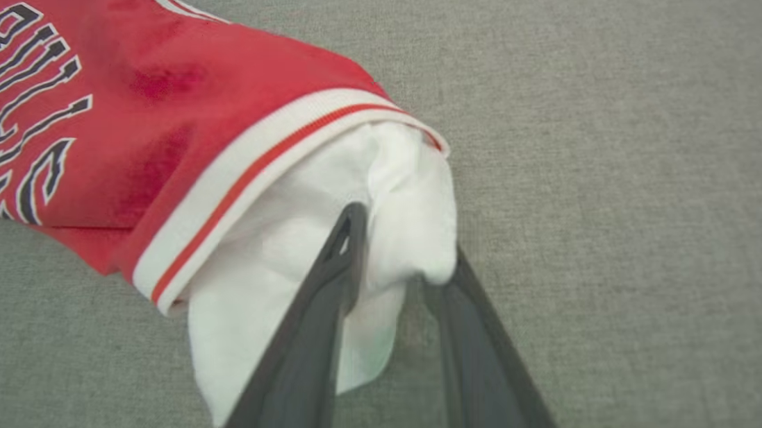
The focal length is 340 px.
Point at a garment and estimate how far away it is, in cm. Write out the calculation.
Location: (141, 109)
Edges: (101, 271), (222, 19)
Size in the image = sqrt((222 - 101)^2 + (271 - 19)^2) = 280 px
True size ≈ 10.9 cm
Distance = focal length * true size / size in the image = 340 * 10.9 / 280 = 13.2 cm
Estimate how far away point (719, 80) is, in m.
0.151
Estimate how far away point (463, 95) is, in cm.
15.8
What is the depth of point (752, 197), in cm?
12.7
